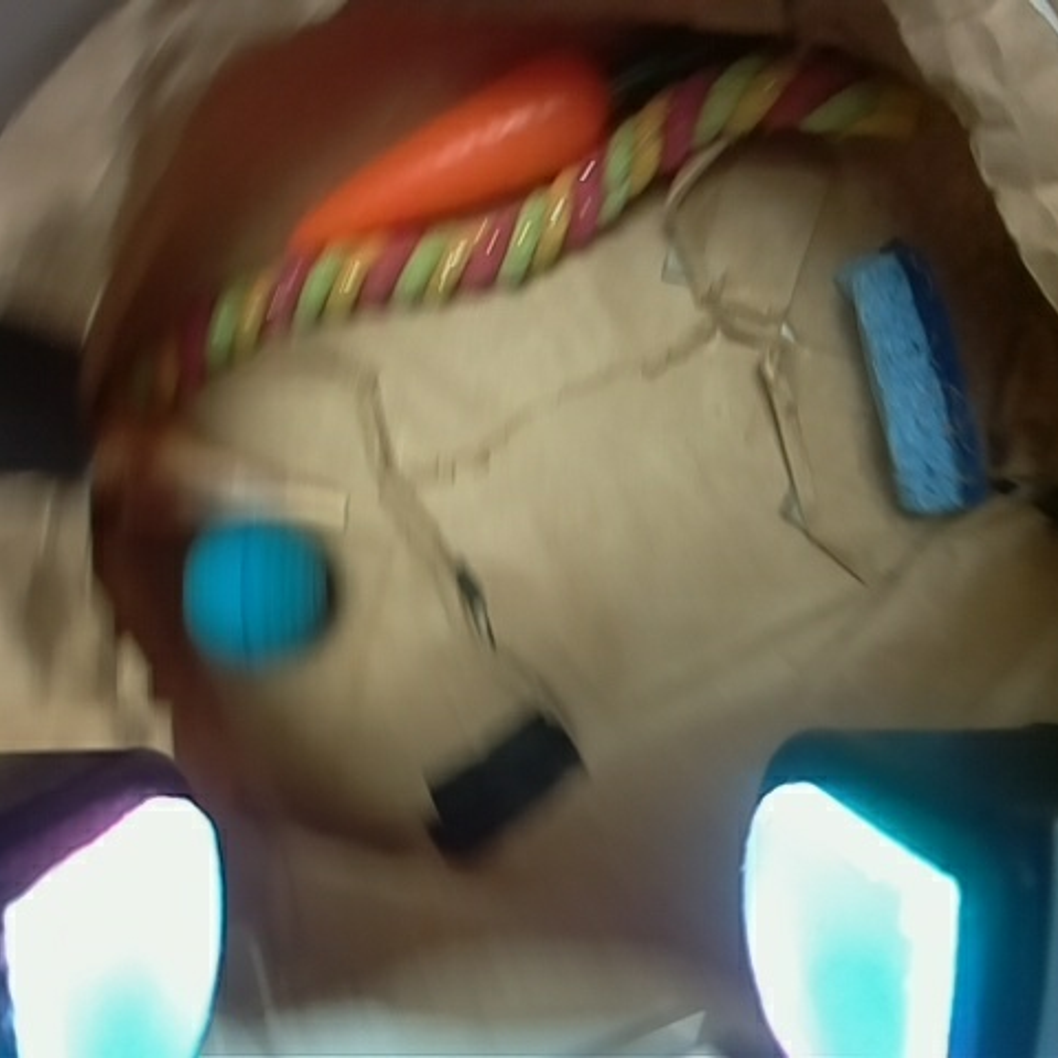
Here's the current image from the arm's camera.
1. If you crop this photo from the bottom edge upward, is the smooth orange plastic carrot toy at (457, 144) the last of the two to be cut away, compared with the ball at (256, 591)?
Yes
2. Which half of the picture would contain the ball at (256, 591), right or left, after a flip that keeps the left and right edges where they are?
Left
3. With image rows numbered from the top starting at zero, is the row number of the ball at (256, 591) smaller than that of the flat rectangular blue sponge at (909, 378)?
No
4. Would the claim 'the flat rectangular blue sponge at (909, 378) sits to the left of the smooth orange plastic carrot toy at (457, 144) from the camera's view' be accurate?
No
